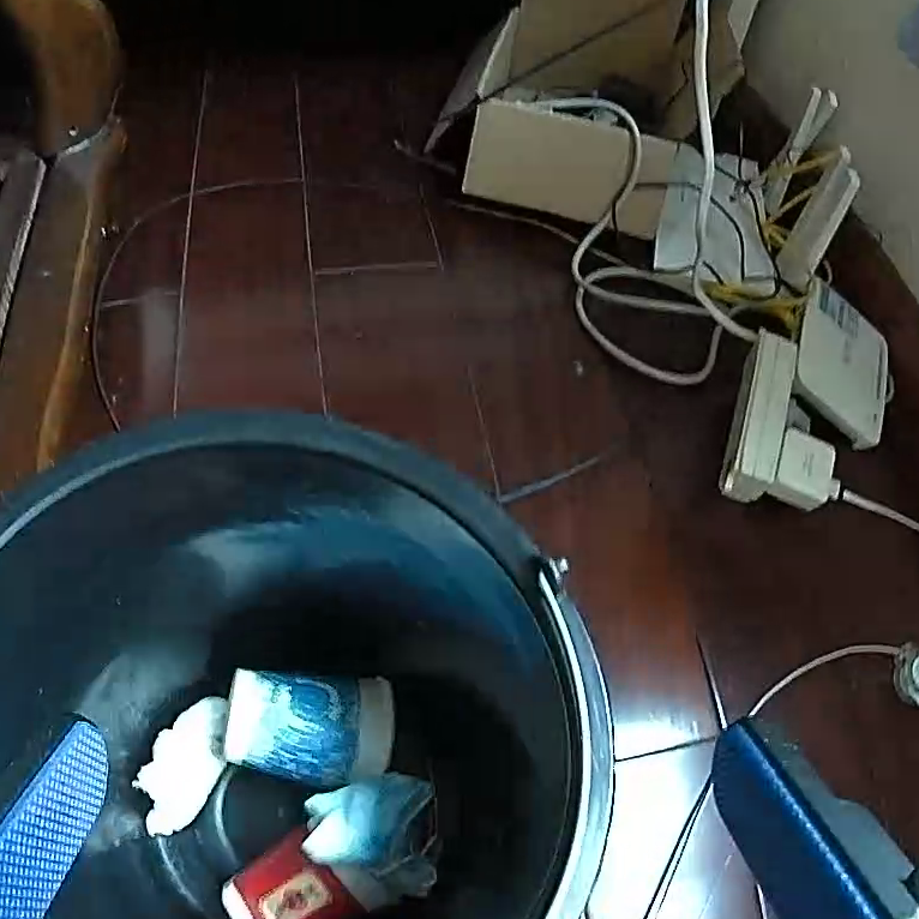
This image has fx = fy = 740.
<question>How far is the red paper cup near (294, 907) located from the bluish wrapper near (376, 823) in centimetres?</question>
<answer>Approximately 6.4 cm.</answer>
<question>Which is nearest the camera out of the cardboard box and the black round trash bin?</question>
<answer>The black round trash bin.</answer>
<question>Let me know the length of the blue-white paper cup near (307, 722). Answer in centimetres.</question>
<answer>Approximately 8.5 cm.</answer>
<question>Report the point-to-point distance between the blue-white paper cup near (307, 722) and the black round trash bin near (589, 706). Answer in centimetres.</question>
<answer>Approximately 18.7 cm.</answer>
